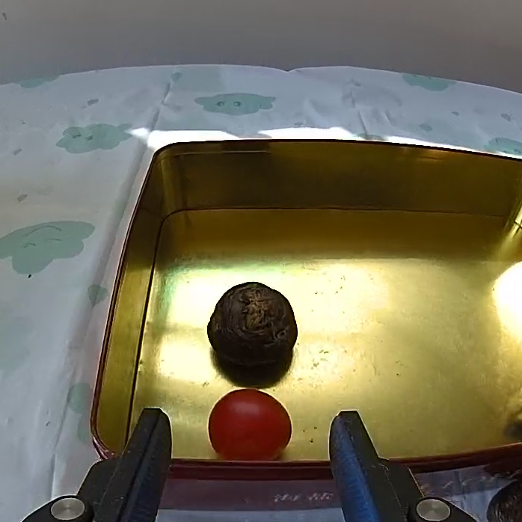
**Would cropping away the left half of the photo leave the part of the gold tin tray located at (x=438, y=279) in it?**
Yes

**To centre the gold tin tray located at (x=438, y=279) in the frame, would a right or left pan of the camera help?**
Right

